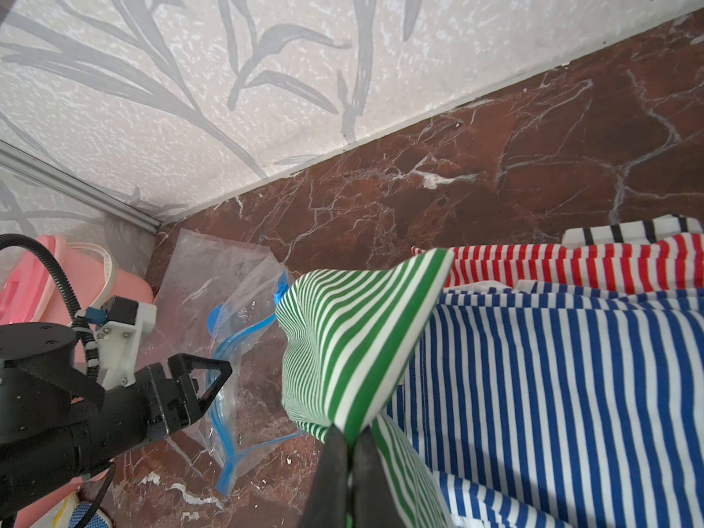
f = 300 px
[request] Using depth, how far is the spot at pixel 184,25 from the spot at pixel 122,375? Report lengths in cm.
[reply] 38.9
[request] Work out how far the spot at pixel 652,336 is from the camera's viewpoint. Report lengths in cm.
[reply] 17.6
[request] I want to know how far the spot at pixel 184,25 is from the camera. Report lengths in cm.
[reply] 36.7
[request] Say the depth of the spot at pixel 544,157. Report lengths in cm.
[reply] 32.3
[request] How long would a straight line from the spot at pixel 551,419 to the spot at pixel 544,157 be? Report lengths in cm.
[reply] 24.8
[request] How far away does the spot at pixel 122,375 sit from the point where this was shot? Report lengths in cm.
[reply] 29.4
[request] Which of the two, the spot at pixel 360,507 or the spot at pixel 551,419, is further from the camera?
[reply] spot at pixel 551,419
